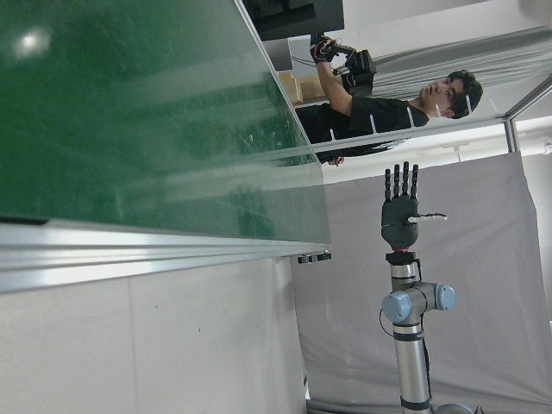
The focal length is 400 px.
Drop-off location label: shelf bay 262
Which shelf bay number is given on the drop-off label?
Shelf bay 262

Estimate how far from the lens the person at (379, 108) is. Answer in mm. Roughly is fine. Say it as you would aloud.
one thousand six hundred sixty-six millimetres

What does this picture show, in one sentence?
It shows a sideways view of a room with a green metal-edged surface, a robot arm with a black hand, and a person in black wearing or holding a device on one arm.

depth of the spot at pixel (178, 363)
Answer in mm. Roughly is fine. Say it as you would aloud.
six hundred twenty-three millimetres

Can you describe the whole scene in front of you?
The view is turned sideways, with a glossy green surface edged in silver metal filling the upper left and a pale wall or panel below it. On the right, a robot arm with grey and blue joints carries a black hand with its fingers extended, in front of a grey curtain. At the top, a dark-haired person in a black top has a black device on one hand or forearm.

